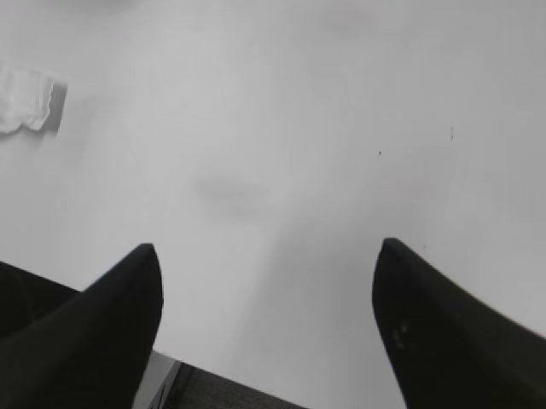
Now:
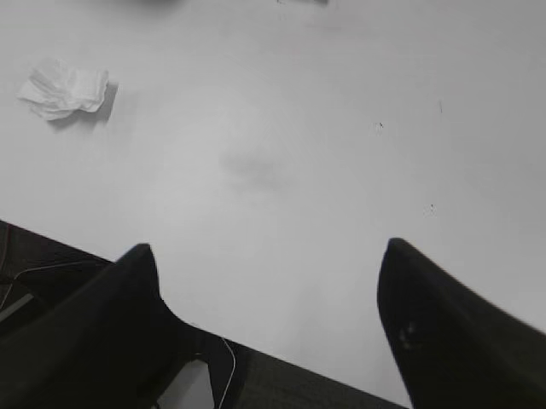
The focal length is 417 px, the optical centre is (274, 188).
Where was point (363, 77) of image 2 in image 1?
[363, 93]
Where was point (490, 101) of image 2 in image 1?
[507, 131]
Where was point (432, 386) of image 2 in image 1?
on the gripper
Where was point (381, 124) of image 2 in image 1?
[379, 153]
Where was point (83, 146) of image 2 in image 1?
[31, 163]
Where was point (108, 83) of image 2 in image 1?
[54, 87]
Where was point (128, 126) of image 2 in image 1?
[82, 141]
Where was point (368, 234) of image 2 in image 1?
[350, 275]
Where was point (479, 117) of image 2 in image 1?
[491, 149]
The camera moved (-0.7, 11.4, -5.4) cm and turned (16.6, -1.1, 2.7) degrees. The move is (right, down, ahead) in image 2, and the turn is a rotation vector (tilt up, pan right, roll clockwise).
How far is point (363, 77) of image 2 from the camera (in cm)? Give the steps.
Match in image 1: (363, 93)
Lens distortion: small
Corrected for the turn = (363, 93) rotated by (-16.6, 1.1, -2.7) degrees = (368, 211)
Parallax in y = 211 - 77 = 134 px
Pixels from centre = 211 - 188 = 23 px
Depth = (focal length × move down - pixels from centre × move ahead) / parallax = (417 × 11.4 - 23 × (-5.4)) / 134 = (4753.8 - (-124.2)) / 134 = 4878 / 134 = 36.4 cm
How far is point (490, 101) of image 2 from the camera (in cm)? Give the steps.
Match in image 1: (507, 131)
Lens distortion: small
Corrected for the turn = (507, 131) rotated by (-16.6, 1.1, -2.7) degrees = (517, 241)
Parallax in y = 241 - 101 = 140 px
Pixels from centre = 241 - 188 = 53 px
Depth = (focal length × move down - pixels from centre × move ahead) / parallax = (417 × 11.4 - 53 × (-5.4)) / 140 = (4753.8 - (-286.2)) / 140 = 5040 / 140 = 36.0 cm
